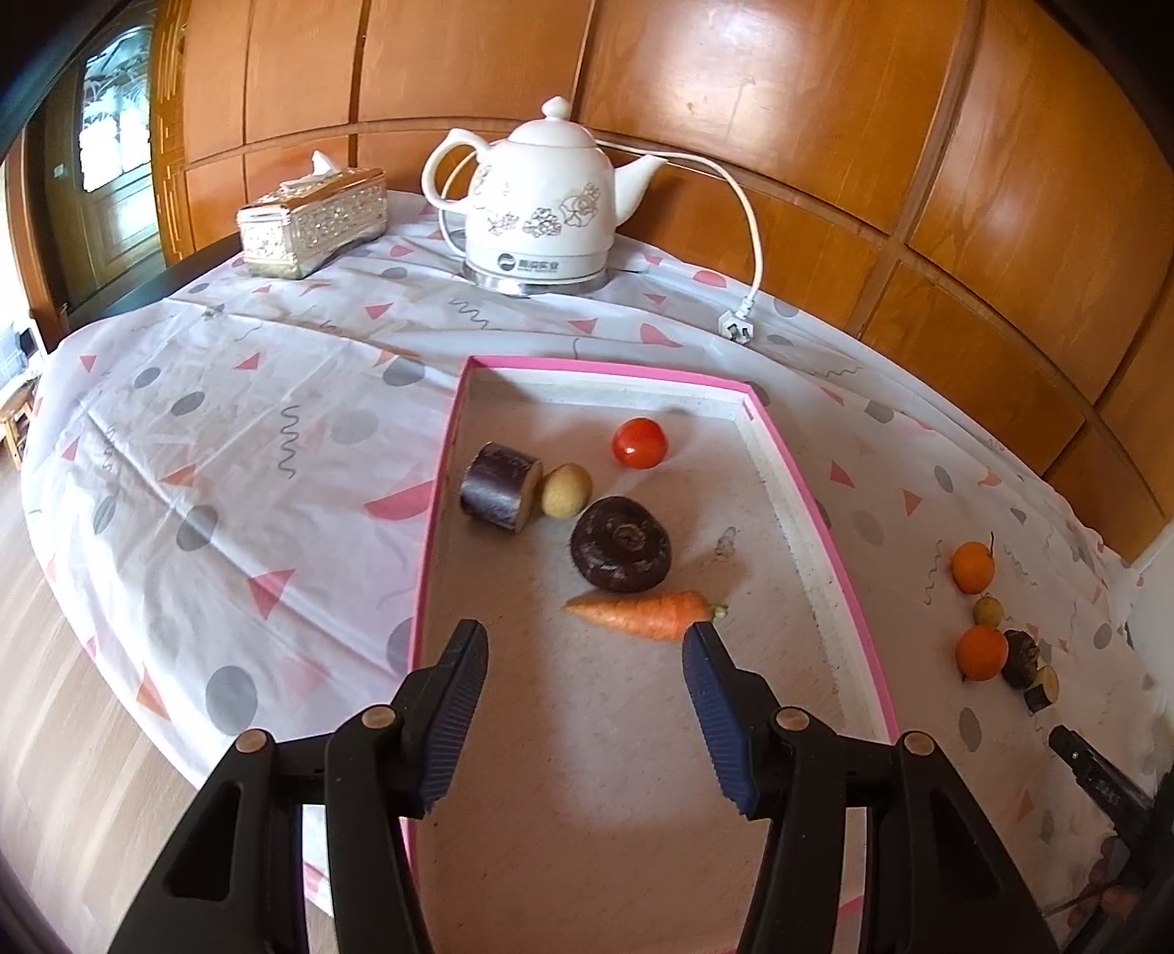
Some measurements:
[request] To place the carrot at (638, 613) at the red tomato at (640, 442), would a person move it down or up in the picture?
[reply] up
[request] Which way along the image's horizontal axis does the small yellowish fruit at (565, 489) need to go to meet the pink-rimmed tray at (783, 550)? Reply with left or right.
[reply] right
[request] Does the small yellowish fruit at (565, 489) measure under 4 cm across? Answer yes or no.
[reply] yes
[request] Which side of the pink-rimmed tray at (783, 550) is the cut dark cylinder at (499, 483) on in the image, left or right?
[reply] left
